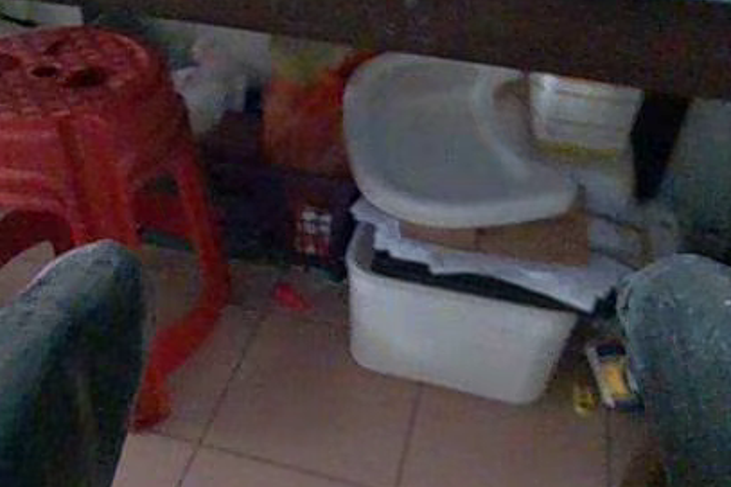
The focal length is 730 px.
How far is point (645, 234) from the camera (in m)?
0.99
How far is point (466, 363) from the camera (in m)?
1.03
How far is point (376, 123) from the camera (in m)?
1.11
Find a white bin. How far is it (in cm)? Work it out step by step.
Pixel: (482, 347)
Endpoints: (350, 289), (548, 373)
Span in the image = √((548 − 350)² + (373 − 289)²) = 215 px
Actual span ≈ 30.1 cm
Depth = focal length × actual span ÷ span in the image = 730 × 30.1 ÷ 215 = 102.2 cm
